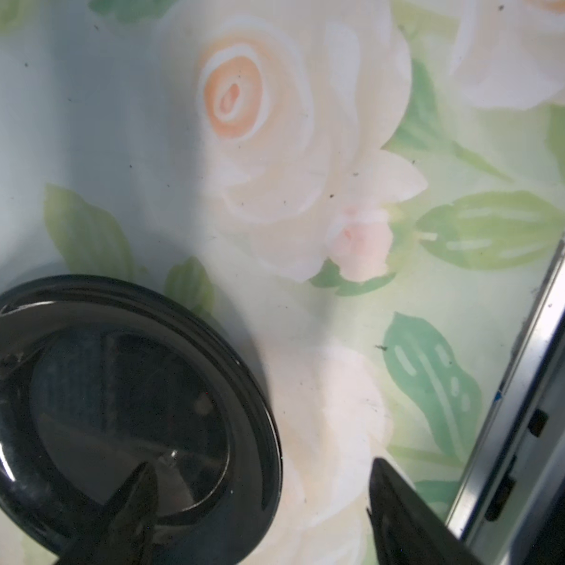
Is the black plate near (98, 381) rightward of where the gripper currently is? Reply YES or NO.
NO
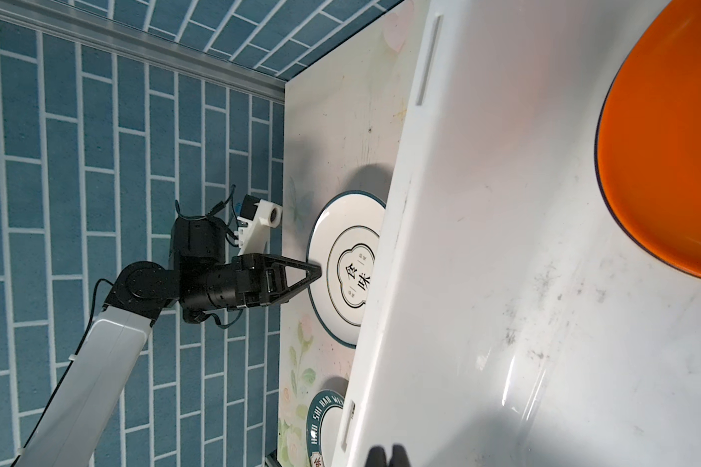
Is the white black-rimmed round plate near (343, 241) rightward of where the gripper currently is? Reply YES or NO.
NO
